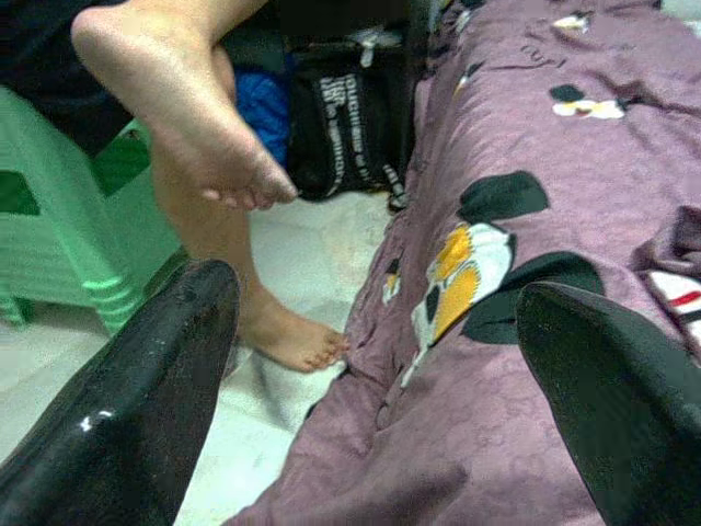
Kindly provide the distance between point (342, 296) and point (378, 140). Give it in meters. 0.453
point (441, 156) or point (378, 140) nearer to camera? point (441, 156)
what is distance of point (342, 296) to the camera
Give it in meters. 0.927
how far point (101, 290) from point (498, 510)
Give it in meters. 0.740
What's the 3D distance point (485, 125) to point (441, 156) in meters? 0.098
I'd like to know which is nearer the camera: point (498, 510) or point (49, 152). point (498, 510)
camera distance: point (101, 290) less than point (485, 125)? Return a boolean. False
